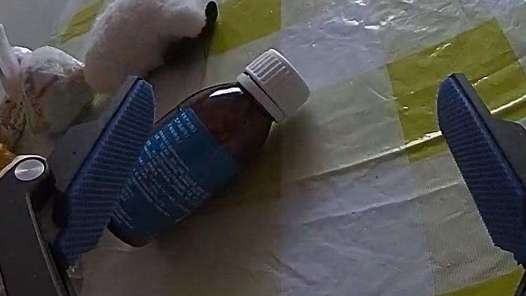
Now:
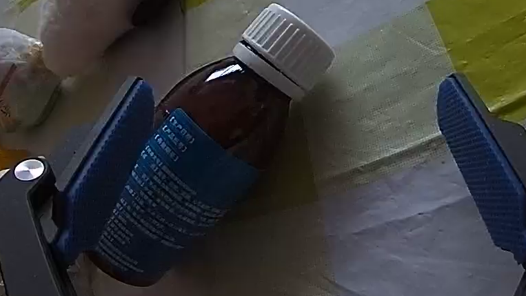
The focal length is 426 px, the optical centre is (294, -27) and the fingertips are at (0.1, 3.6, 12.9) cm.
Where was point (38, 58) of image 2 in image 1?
[78, 74]
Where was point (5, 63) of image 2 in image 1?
[48, 74]
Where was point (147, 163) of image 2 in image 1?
[158, 143]
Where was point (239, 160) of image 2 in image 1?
[227, 153]
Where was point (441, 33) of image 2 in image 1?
[393, 86]
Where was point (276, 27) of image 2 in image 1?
[272, 66]
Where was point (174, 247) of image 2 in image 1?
[162, 212]
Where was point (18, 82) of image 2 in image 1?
[56, 91]
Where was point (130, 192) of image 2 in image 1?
[140, 162]
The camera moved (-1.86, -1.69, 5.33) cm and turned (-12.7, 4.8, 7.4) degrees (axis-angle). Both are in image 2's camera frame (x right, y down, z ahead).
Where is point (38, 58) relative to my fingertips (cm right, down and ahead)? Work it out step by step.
Match in image 1: (78, 74)
Lens distortion: too large to triangulate
Estimated depth ≈ 22.2 cm
Right of the camera ≈ -15.7 cm
Down from the camera ≈ 5.2 cm
Offset = (right, down, depth) - fingertips = (-15.7, 5.2, 22.2) - (0.1, 3.6, 12.9) = (-15.8, 1.6, 9.3) cm
Would the fingertips close on that exact spot? no
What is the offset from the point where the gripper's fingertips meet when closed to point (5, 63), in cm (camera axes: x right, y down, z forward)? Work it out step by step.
Match in image 1: (48, 74)
Lens distortion: too large to triangulate
Estimated depth ≈ 21.8 cm
Right of the camera ≈ -18.2 cm
Down from the camera ≈ 5.7 cm
Offset = (right, down, depth) - fingertips = (-18.2, 5.7, 21.8) - (0.1, 3.6, 12.9) = (-18.3, 2.1, 8.9) cm
Would the fingertips close on that exact spot? no
